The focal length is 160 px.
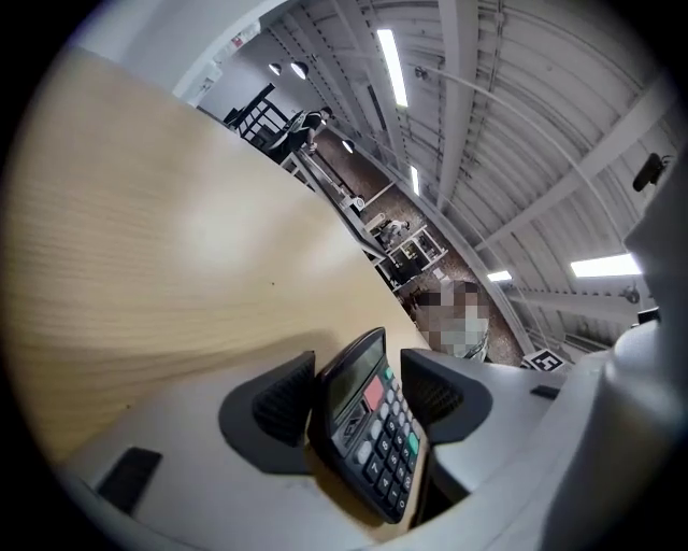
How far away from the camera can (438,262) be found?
4.262 meters

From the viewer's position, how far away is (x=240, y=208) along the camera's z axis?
0.551ft

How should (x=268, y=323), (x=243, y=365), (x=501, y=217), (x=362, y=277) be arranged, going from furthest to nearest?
(x=501, y=217)
(x=362, y=277)
(x=268, y=323)
(x=243, y=365)

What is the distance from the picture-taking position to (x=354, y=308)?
26.5 centimetres

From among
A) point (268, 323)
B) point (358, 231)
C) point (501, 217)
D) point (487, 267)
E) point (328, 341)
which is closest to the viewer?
point (268, 323)

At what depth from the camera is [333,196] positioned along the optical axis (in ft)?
3.642

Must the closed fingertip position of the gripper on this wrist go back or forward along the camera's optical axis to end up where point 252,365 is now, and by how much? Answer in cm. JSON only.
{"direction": "back", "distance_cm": 2.6}

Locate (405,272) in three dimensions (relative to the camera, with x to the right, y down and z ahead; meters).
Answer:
(1.315, 0.069, 4.279)

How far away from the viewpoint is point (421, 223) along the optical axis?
14.884ft

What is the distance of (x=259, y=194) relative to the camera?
230mm

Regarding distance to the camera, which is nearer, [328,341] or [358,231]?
[328,341]

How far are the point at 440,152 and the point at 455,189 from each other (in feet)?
3.486

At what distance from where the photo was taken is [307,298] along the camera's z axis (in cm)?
18.2

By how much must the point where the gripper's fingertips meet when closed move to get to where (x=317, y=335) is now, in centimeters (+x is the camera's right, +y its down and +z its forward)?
(-4.8, 1.3, 4.5)

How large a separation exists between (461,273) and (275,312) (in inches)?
193.17

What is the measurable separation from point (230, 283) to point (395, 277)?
14.371 ft

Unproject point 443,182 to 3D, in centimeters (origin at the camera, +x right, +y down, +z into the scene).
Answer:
(193.8, -198.2, 313.7)

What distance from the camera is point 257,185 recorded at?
0.792 feet

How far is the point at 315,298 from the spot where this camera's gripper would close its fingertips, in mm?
104

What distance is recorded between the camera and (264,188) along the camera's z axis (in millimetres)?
260

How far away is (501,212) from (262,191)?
385.7cm

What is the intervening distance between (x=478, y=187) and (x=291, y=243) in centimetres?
386.6

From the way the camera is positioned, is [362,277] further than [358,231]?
No

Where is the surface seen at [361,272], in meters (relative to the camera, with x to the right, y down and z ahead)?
(0.013, 0.007, 0.443)

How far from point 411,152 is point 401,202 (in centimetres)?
153.5

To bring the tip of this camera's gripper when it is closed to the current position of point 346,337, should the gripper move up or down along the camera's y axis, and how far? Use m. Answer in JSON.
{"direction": "down", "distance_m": 0.031}

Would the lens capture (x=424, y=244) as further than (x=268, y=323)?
Yes
